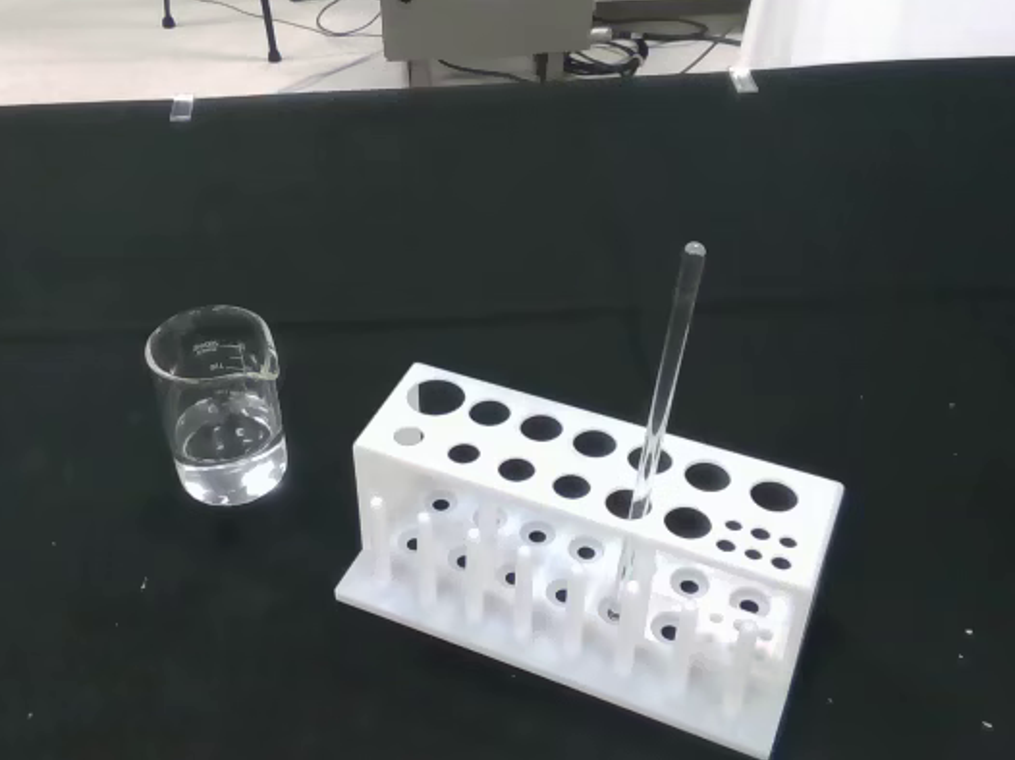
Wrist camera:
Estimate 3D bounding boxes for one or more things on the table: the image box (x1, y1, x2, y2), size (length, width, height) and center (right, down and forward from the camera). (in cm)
- white test tube rack: [336, 365, 843, 760]; [22.5, 10.1, 9.1]; [3.6, 8.3, 59.8] cm

